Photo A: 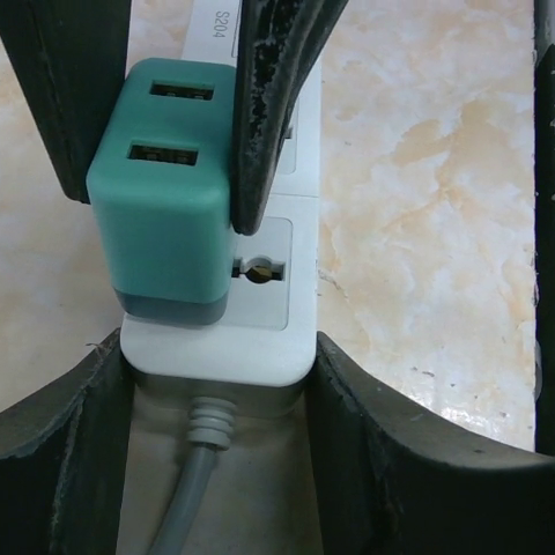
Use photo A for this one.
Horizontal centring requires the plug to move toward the right.
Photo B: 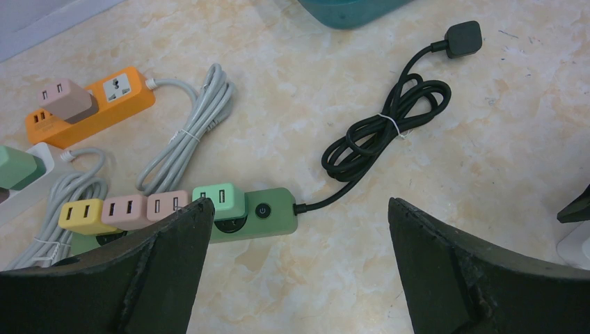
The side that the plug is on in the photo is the left.
